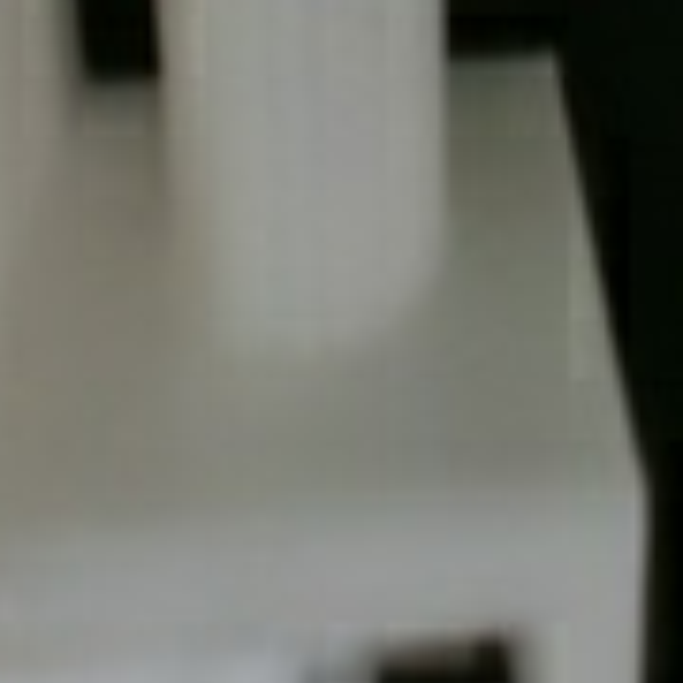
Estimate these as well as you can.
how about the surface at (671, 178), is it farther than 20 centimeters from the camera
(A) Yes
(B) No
(B)
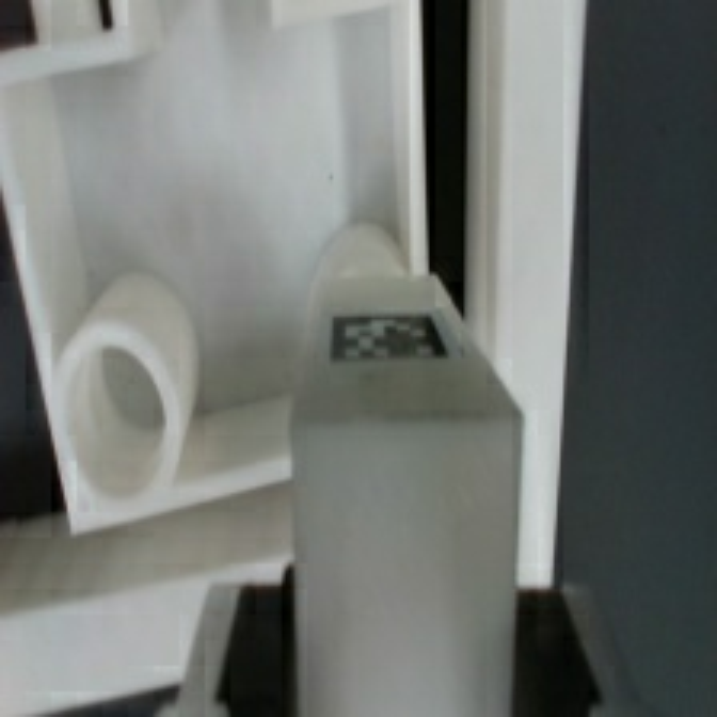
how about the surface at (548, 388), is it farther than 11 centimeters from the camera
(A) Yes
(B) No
(A)
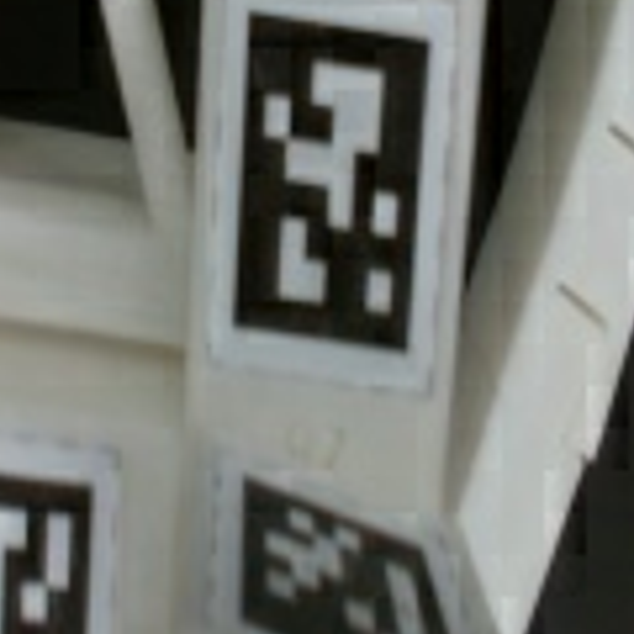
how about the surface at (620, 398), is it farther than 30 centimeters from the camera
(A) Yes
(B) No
(B)
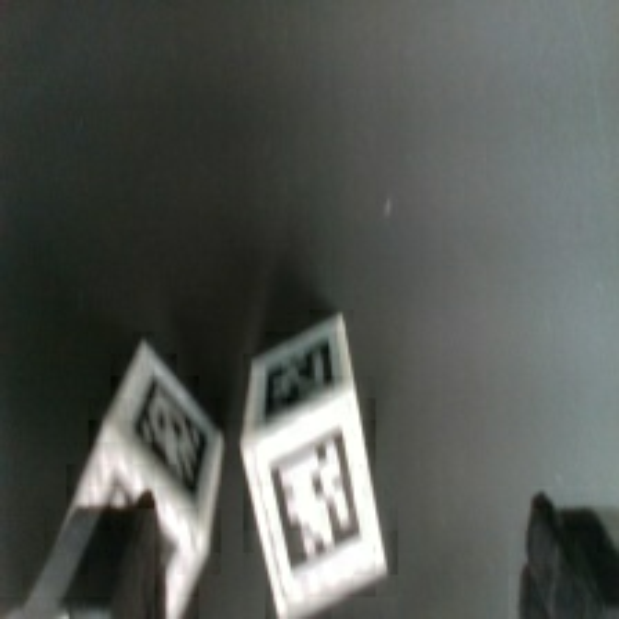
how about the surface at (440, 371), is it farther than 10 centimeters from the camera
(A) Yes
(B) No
(A)
